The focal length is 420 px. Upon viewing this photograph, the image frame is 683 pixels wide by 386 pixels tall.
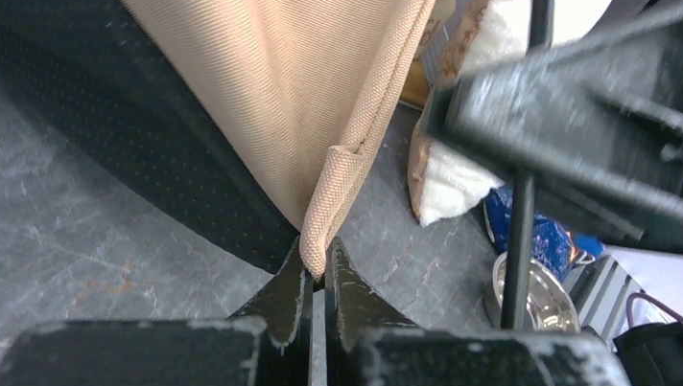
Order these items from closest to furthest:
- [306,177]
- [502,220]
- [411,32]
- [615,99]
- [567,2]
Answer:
1. [615,99]
2. [411,32]
3. [306,177]
4. [567,2]
5. [502,220]

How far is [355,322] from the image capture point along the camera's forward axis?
0.247ft

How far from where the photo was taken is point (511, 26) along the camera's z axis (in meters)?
0.406

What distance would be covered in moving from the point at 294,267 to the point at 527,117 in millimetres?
68

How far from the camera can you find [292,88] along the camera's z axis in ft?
0.467

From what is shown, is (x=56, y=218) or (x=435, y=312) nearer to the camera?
(x=56, y=218)

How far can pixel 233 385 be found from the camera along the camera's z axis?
3.0cm

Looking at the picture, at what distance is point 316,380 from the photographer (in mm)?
80

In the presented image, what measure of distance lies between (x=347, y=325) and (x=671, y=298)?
83.0 cm

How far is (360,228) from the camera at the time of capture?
48.6 centimetres

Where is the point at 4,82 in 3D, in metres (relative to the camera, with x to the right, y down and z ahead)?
(-0.316, -0.103, 0.373)

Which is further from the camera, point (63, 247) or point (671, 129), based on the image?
point (63, 247)

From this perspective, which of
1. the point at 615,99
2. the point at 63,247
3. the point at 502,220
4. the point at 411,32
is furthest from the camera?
the point at 502,220

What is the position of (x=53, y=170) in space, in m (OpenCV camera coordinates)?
(-0.252, -0.019, 0.350)

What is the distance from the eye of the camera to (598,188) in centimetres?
9.9

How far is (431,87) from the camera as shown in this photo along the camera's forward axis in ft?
2.404

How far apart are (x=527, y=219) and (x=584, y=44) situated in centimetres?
4.4

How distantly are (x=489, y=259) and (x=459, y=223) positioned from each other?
62 millimetres

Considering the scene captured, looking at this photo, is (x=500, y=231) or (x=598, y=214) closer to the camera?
(x=598, y=214)

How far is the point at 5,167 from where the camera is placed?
0.333 meters

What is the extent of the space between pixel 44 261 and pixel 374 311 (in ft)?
1.081

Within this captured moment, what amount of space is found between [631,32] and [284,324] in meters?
0.107

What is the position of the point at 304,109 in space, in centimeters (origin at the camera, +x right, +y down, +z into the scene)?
(-1.3, -2.9, 14.4)
